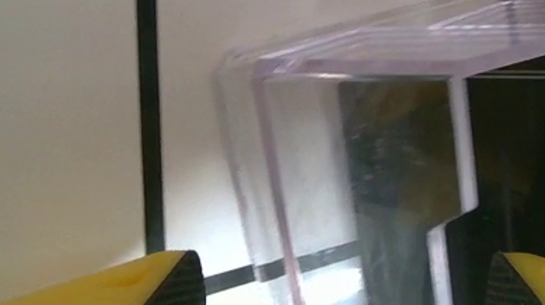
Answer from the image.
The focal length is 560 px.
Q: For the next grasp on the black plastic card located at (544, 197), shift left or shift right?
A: right
